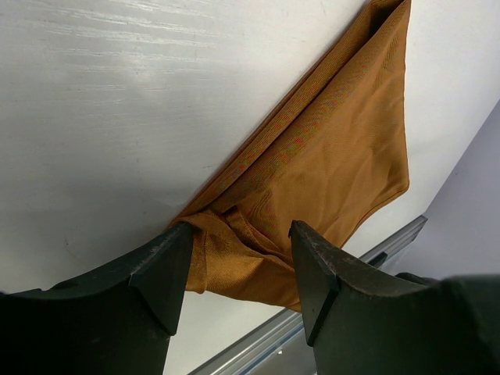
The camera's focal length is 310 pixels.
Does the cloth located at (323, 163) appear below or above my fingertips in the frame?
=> above
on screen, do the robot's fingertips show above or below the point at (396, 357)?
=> above
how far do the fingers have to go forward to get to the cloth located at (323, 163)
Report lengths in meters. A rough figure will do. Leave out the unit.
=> 0.06
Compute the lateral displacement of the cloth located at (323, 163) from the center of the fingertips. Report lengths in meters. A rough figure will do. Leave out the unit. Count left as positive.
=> -0.05
